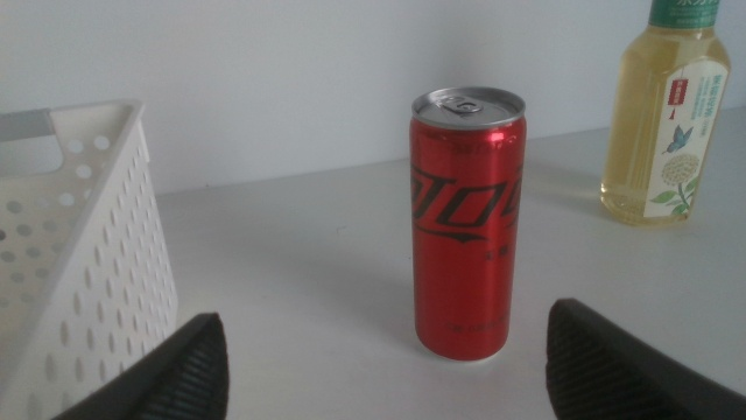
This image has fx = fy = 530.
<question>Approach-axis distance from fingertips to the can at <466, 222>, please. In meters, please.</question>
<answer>0.134m in the pointing direction.</answer>
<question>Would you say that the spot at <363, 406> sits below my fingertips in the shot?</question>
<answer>Yes.</answer>
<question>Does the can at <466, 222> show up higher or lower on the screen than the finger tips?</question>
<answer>The can at <466, 222> is higher in the picture.</answer>
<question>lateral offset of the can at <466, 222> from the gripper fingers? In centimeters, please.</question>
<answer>4.1cm to the right, more or less.</answer>
